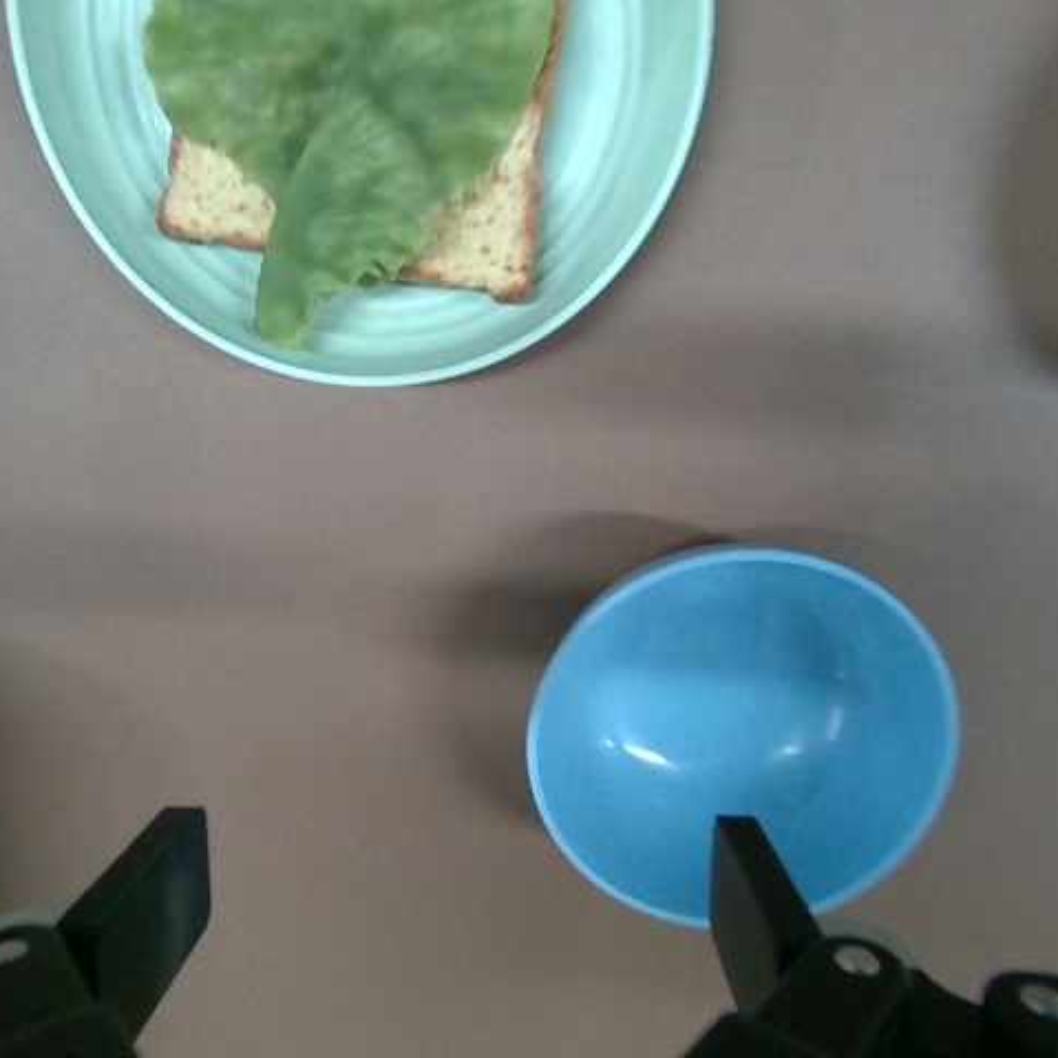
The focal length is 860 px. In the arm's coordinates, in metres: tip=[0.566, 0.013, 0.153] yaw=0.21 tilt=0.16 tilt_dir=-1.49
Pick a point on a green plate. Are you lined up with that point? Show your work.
Green plate: at (632, 76)
Where the gripper would land: (495, 599)
Offset right in the picture ≈ 0.047 m
Offset up in the picture ≈ 0.171 m
Picture right, in the arm's axes = (cos(yaw), sin(yaw)) = (cos(0.21), sin(0.21)) = (0.978, 0.208)
Picture up, in the arm's axes = (-sin(yaw), cos(yaw)) = (-0.208, 0.978)
Move = offset right × picture right + offset up × picture up = 0.047 × (0.978, 0.208) + 0.171 × (-0.208, 0.978) = (0.010, 0.177) m
New position = tip + move = (0.566, 0.013) + (0.010, 0.177) = (0.576, 0.190) m
Distance to move = √(0.010² + 0.177²) = 0.177 m
Lined up (within 0.02 m)? 0.177 ≥ 0.02, so no
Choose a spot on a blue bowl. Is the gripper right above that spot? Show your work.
Blue bowl: at (741, 681)
Where the gripper would land: (495, 599)
Offset right in the picture ≈ 0.090 m
Offset up in the picture ≈ -0.032 m
Picture right, in the arm's axes = (cos(yaw), sin(yaw)) = (cos(0.21), sin(0.21)) = (0.978, 0.208)
Picture up, in the arm's axes = (-sin(yaw), cos(yaw)) = (-0.208, 0.978)
Move = offset right × picture right + offset up × picture up = 0.090 × (0.978, 0.208) + (-0.032) × (-0.208, 0.978) = (0.095, -0.013) m
New position = tip + move = (0.566, 0.013) + (0.095, -0.013) = (0.661, 0.000) m
Distance to move = √(0.095² + (-0.013)²) = 0.096 m
Lined up (within 0.02 m)? 0.096 ≥ 0.02, so no
